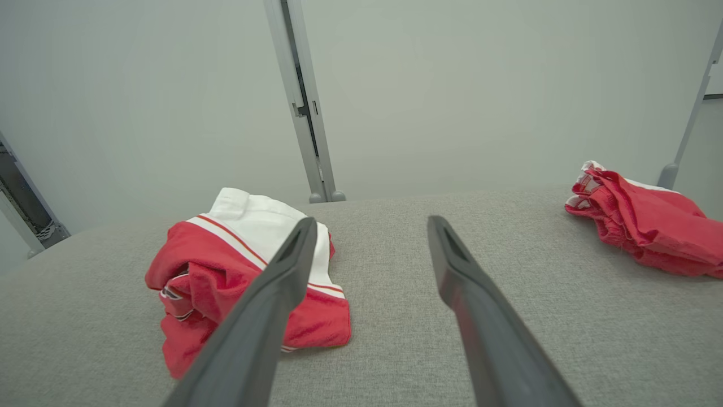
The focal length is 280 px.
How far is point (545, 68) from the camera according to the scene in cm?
64.1

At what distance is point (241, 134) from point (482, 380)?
32.70 inches

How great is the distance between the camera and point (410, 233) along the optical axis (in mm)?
355

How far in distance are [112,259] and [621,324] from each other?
1.977 feet

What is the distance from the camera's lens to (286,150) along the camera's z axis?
0.79 m

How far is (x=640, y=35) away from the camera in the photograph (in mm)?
594

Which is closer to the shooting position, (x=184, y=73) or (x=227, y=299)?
(x=227, y=299)

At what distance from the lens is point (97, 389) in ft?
0.72

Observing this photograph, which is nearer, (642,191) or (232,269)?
(232,269)

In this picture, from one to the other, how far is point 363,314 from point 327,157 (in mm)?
590

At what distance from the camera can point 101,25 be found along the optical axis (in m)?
0.67

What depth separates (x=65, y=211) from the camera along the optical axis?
95.0 centimetres

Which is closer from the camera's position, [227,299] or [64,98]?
[227,299]

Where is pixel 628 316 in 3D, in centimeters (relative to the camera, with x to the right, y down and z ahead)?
(21.7, 9.2, 21.7)

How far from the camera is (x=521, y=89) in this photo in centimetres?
66.6

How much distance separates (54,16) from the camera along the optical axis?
2.173 ft

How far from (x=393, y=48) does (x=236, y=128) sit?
1.519ft

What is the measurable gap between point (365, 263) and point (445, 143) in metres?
0.53

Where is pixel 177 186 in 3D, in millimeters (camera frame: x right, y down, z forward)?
(-572, -49, 868)

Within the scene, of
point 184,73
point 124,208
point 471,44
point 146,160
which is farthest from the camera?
point 124,208

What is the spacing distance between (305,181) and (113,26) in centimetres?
61.9

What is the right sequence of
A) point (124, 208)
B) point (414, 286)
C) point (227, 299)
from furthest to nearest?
1. point (124, 208)
2. point (414, 286)
3. point (227, 299)

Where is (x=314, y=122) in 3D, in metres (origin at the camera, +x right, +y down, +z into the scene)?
(-0.121, -0.213, 0.748)
